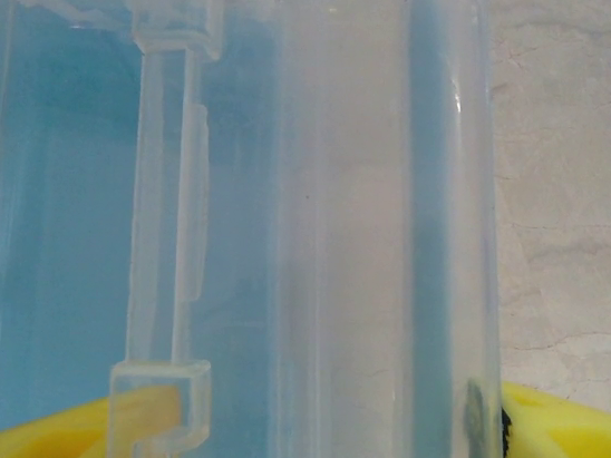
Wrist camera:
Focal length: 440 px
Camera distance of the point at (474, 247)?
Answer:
Around 11.8 inches.
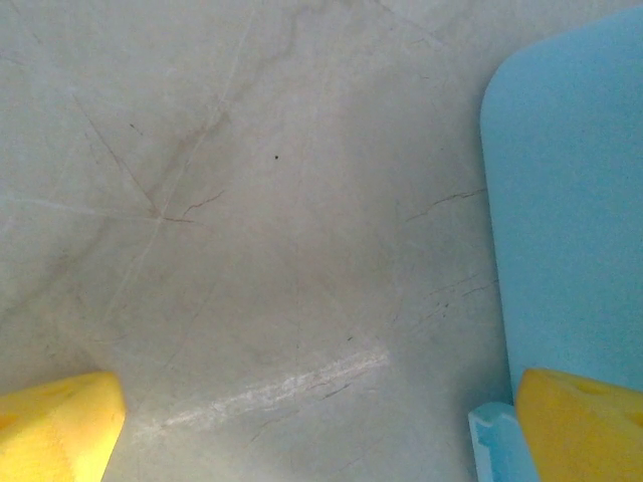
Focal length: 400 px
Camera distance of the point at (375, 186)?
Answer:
Around 4.2 inches.
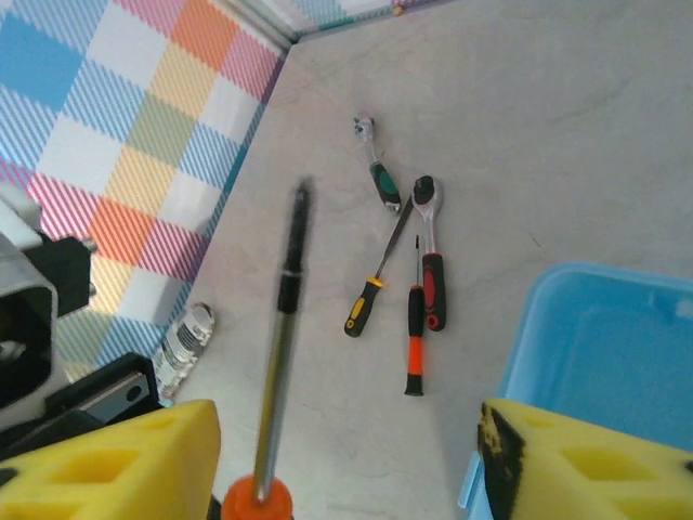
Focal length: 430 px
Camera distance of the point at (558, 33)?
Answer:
Around 14.5 inches.
